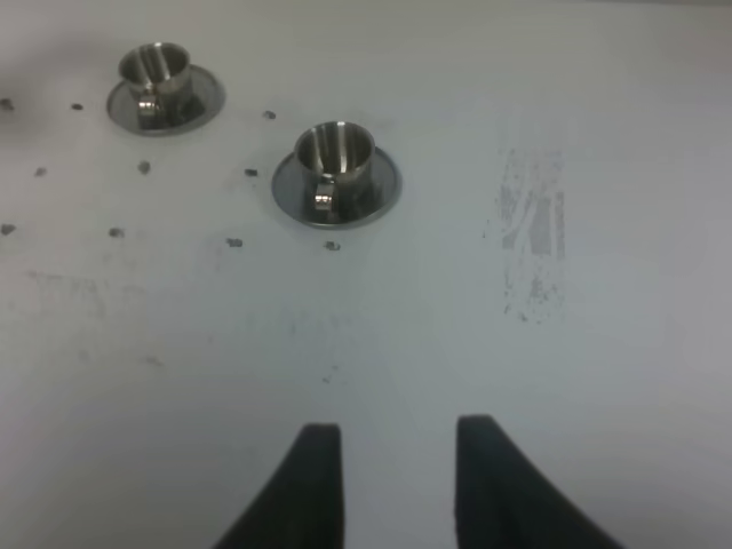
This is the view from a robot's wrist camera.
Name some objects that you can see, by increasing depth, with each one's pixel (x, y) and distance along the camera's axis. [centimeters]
1. metal saucer: [289, 192]; 51.3 cm
2. metal cup: [334, 158]; 51.5 cm
3. metal cup: [157, 76]; 58.5 cm
4. metal saucer: [208, 100]; 59.6 cm

